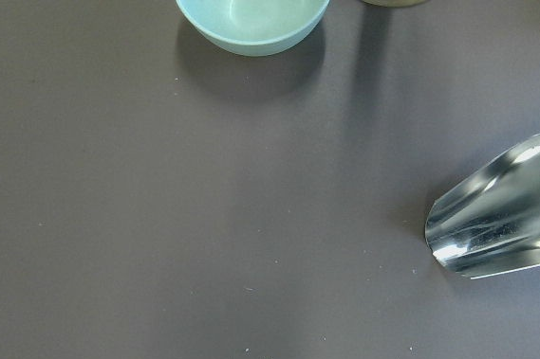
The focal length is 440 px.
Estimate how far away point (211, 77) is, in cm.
39.6
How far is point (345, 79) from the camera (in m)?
0.39
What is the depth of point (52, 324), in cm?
36.7
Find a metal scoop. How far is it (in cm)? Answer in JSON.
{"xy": [525, 212], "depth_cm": 35.0}
